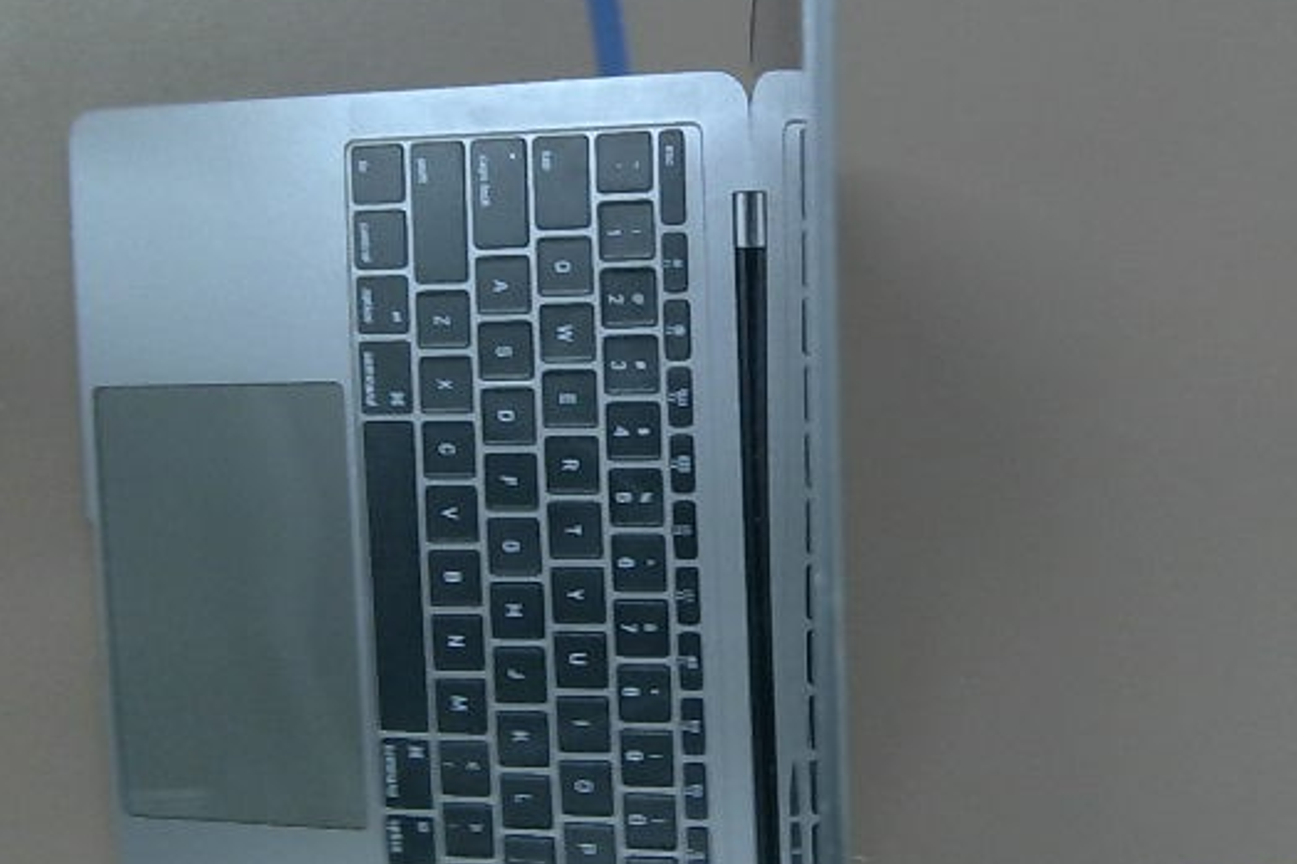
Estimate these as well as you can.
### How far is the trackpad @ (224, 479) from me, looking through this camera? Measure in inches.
About 13.8 in.

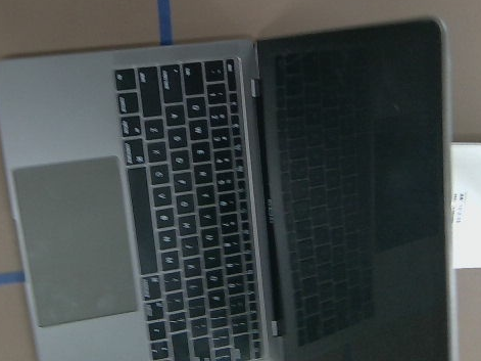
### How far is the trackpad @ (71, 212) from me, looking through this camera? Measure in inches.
About 15.5 in.

